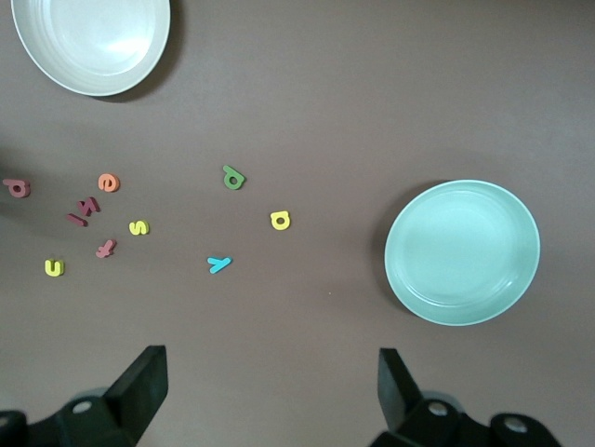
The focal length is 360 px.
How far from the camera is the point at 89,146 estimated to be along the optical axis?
19.59 inches

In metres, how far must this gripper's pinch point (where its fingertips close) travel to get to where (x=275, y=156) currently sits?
0.354

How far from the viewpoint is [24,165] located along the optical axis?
0.510 metres

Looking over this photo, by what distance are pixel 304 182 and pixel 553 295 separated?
37.8 centimetres

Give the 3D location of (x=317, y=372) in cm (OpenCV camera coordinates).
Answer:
(2.7, 22.2, 54.3)

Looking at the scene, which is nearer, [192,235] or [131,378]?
[131,378]

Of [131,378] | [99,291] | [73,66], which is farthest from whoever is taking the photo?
[99,291]

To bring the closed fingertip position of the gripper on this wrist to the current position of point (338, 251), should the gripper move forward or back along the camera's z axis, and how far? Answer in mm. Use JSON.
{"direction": "forward", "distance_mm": 340}

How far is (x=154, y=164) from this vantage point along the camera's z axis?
49.6 cm

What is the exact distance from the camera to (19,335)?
0.568 meters

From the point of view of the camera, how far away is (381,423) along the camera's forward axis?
55.1 centimetres

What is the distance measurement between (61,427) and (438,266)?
18.48 inches

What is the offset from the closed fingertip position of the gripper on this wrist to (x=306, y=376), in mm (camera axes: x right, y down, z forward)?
(21, 171, 382)

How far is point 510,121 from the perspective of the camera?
1.488 feet

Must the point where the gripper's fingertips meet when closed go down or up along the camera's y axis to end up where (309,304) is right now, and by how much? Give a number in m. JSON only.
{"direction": "down", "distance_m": 0.055}

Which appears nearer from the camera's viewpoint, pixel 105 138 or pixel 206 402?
pixel 105 138

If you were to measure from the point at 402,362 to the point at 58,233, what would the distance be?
1.840ft

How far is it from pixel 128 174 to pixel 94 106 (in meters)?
0.100

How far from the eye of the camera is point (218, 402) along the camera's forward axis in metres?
0.567

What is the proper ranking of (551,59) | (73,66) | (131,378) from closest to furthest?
(131,378) < (551,59) < (73,66)

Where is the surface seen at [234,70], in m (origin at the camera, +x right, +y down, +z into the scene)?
(-0.084, -0.200, 0.464)

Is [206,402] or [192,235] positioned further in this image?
[206,402]

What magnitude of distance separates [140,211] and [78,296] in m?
0.174

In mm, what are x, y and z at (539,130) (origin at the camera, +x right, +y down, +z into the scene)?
(305, -120, 453)

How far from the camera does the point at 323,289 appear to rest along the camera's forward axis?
1.694 feet

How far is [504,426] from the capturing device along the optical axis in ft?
0.313

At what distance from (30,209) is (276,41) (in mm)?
428
